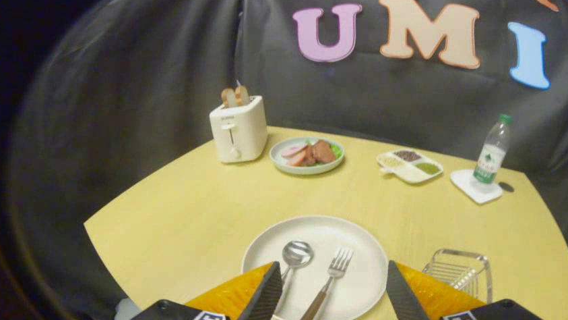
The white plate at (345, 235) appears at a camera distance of 32 centimeters.
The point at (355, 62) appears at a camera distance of 73 centimeters.
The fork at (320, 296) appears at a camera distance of 22 centimeters.
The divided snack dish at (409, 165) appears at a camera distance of 50 centimeters.
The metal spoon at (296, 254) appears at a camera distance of 29 centimeters.
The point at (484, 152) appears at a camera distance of 36 centimeters.
